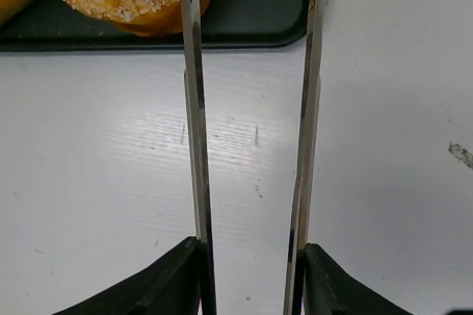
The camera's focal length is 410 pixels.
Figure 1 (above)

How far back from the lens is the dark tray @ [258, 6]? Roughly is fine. Somewhere near 13 in.
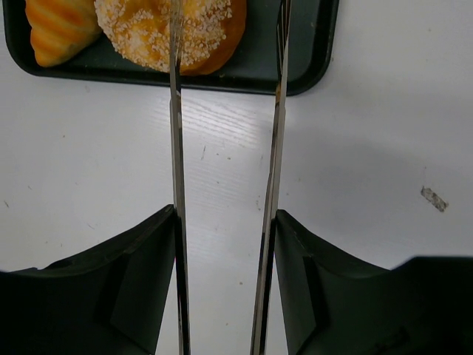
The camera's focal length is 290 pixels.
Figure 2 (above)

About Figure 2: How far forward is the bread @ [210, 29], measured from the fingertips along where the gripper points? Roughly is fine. 6 in.
